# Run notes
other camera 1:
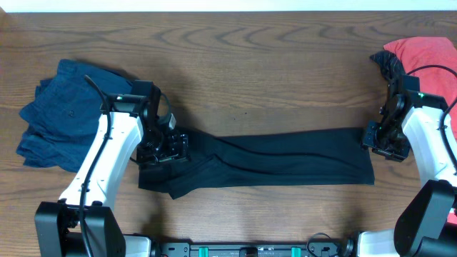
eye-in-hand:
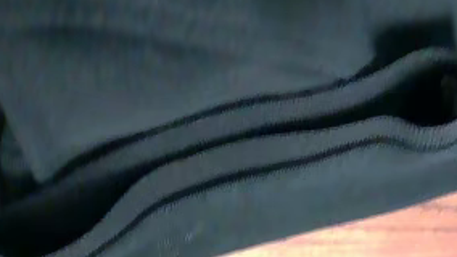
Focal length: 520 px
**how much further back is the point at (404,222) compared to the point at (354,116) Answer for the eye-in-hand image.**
~0.086 m

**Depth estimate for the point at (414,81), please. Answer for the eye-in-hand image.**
~0.183 m

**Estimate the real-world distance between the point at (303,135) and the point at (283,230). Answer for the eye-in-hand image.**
~0.044 m

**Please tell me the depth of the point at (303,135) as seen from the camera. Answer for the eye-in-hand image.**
~0.174 m

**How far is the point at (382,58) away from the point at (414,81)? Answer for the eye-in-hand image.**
~0.013 m

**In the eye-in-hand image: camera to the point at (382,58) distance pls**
~0.182 m

